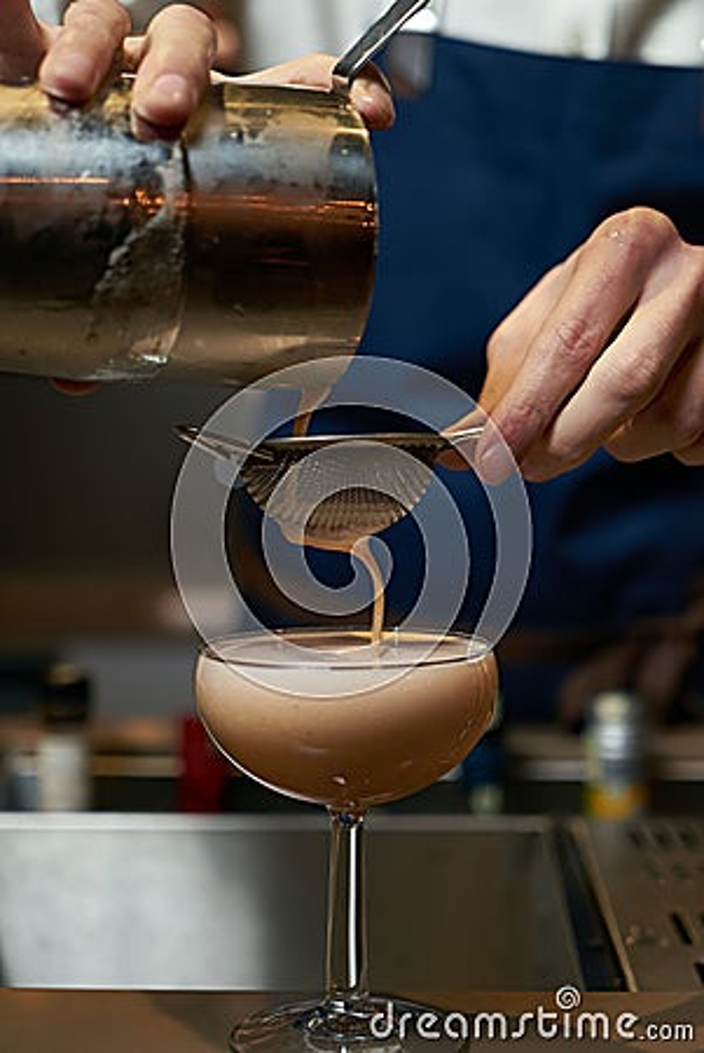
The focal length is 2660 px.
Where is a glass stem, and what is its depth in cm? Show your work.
Pixel: (347, 911)
Edge pixels: (344, 1002), (347, 813)
Apparent size = √((347 - 344)² + (1002 - 813)²) = 189 px
Actual size ≈ 6.2 cm
Distance from the camera = focal length · actual size / apparent size = 2660 · 6.2 / 189 = 87.3 cm
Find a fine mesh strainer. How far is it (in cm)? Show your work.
Pixel: (335, 478)
Edge pixels: (183, 438), (471, 457)
Apparent size = √((471 - 183)² + (457 - 438)²) = 289 px
Actual size ≈ 9.4 cm
Distance from the camera = focal length · actual size / apparent size = 2660 · 9.4 / 289 = 86.5 cm
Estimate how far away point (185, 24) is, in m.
0.86
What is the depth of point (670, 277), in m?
0.96
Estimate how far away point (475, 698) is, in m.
0.91
